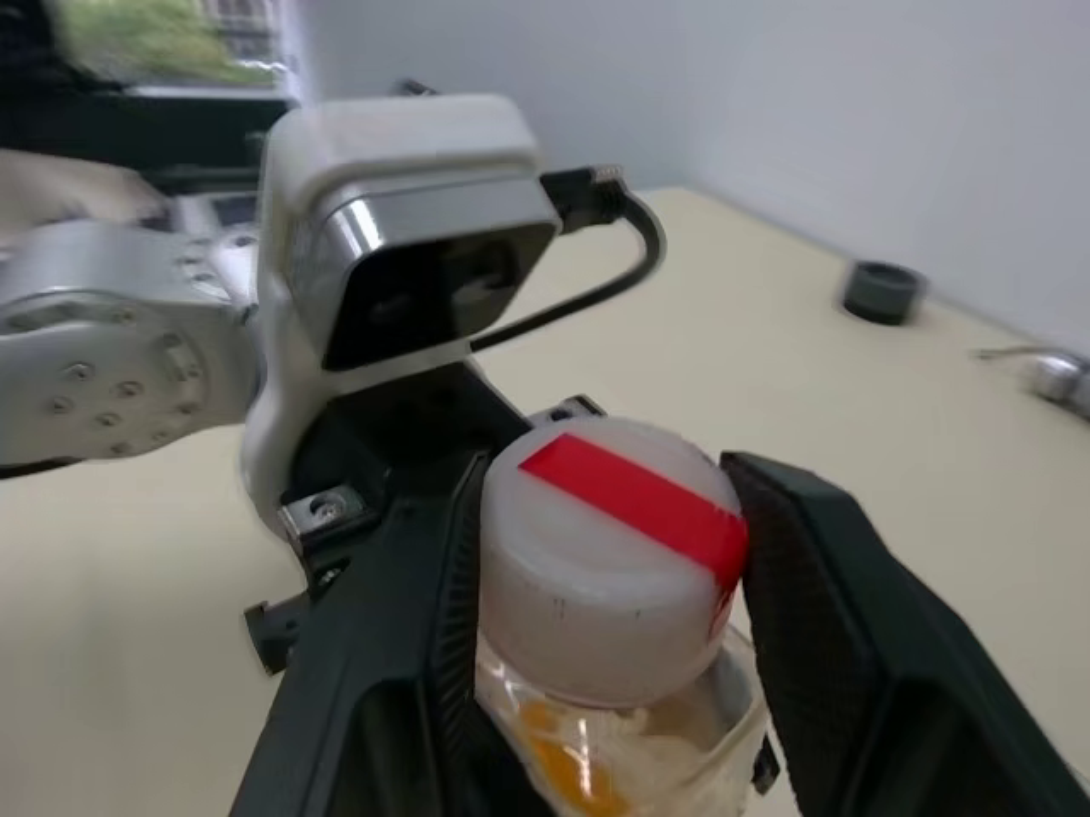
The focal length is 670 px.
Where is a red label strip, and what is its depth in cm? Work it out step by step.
Pixel: (687, 523)
Edges: (549, 444), (742, 561)
Span in the image = √((742 − 549)² + (561 − 444)²) = 226 px
Real span ≈ 3.2 cm
Distance = focal length × real span ÷ span in the image = 670 × 3.2 ÷ 226 = 9.5 cm
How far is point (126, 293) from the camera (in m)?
0.171
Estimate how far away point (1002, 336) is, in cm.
56.7
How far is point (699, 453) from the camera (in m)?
0.100
